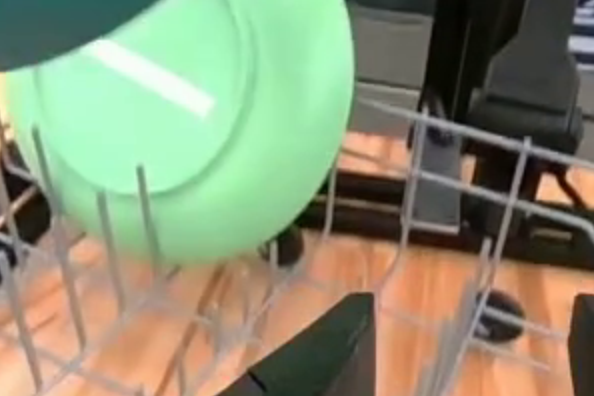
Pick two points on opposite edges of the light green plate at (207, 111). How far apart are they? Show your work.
Physical span ≈ 18.1 cm
Edge pixels: (65, 208), (346, 10)
Span in the image = √((346 − 65)² + (208 − 10)²) = 344 px
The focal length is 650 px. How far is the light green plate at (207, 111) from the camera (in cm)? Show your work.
Distance from the camera = focal length × physical span / span in the image = 650 × 18.1 / 344 = 34.2 cm
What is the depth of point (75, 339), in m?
0.434
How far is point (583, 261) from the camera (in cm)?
55.0
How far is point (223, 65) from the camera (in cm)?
31.3
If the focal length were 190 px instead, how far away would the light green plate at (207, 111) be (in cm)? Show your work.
Distance from the camera = focal length × physical span / span in the image = 190 × 18.1 / 344 = 10.0 cm
